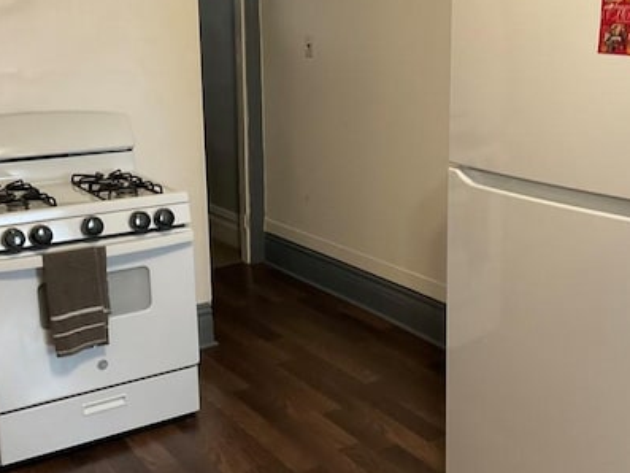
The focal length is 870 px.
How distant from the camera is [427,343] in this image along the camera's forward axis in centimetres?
401

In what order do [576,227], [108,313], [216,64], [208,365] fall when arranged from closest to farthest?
[576,227] → [108,313] → [208,365] → [216,64]

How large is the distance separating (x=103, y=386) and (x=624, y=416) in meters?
1.81

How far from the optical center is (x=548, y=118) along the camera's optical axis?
2.10m

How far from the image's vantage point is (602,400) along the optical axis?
212 centimetres

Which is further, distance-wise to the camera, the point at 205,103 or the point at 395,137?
the point at 205,103

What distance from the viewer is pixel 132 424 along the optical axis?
3195 mm

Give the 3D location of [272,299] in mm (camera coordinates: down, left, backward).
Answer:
(334, 228, -4641)

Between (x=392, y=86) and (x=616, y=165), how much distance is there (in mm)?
2147

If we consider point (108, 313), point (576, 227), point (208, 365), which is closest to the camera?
point (576, 227)

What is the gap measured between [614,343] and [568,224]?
0.30 meters

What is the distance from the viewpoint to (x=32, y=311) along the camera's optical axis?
114 inches

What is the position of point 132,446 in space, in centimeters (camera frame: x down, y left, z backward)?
(76, 66, -314)

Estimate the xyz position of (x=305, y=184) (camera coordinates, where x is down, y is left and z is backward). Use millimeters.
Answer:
(-285, 52, -4808)

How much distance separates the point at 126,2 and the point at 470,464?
2.21m

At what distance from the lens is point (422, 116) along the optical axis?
386cm

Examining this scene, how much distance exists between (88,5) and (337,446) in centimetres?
194

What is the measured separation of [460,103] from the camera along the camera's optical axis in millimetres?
2354

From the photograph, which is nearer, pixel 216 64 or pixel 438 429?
pixel 438 429

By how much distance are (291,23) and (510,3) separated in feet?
8.68

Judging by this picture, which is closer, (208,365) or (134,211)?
(134,211)

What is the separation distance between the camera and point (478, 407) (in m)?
2.49

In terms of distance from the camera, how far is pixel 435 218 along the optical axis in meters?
3.87
